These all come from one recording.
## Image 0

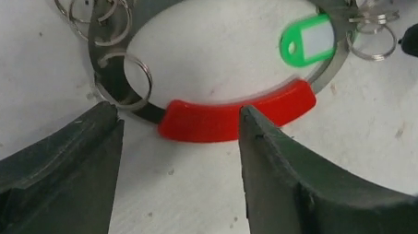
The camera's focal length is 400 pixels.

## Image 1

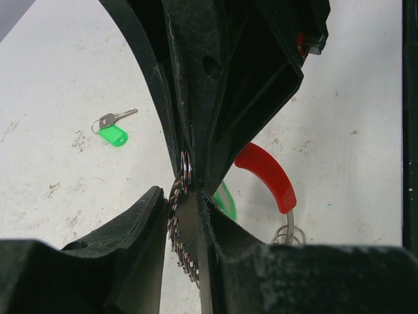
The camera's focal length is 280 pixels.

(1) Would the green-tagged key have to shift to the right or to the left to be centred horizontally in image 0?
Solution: left
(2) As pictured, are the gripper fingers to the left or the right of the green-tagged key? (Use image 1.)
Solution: right
